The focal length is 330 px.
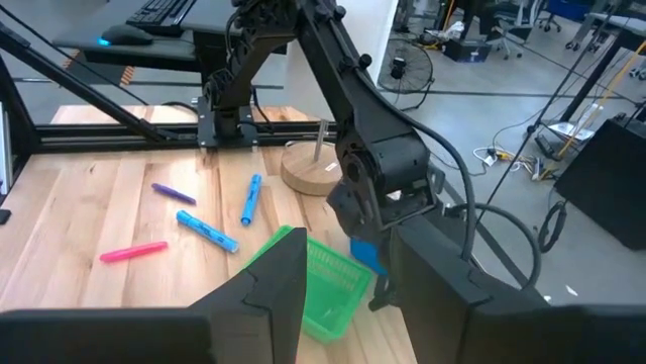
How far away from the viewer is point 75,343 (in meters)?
0.034

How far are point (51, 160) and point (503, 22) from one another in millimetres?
5376

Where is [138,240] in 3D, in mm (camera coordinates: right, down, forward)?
(-282, 87, 504)

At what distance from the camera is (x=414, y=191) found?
0.316 meters

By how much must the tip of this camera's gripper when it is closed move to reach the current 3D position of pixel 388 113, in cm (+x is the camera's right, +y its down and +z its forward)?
(5.4, -8.6, 20.3)

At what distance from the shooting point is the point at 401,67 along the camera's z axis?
2.704m

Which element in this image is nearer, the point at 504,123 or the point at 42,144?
the point at 42,144

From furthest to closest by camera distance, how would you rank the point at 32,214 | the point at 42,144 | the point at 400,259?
the point at 42,144, the point at 32,214, the point at 400,259

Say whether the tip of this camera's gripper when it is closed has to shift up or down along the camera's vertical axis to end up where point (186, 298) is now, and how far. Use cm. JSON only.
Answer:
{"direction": "down", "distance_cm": 13.9}

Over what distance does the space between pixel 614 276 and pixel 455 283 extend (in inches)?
91.03

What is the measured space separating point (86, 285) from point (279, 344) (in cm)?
49.7

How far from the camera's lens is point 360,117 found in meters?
0.300

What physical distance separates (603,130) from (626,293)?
37.08 inches

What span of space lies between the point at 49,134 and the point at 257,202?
0.436 m

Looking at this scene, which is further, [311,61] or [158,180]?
[158,180]

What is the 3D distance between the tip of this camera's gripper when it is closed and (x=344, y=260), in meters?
0.372

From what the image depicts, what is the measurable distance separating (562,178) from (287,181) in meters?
2.313

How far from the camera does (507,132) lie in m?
2.864

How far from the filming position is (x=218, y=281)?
0.472 metres

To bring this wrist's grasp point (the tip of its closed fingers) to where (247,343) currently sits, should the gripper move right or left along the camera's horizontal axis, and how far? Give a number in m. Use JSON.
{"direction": "left", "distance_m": 0.020}

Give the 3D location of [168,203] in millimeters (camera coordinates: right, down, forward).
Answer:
(-266, 35, 568)

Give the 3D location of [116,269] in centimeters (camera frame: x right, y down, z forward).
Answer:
(-29.0, 12.2, 46.0)

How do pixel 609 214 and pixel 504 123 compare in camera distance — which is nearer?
pixel 609 214

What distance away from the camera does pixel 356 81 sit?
322 mm

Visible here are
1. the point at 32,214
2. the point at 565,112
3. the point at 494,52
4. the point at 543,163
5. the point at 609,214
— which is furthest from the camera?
the point at 494,52

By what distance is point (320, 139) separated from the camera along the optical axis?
2.065 feet

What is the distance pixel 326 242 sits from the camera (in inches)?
22.08
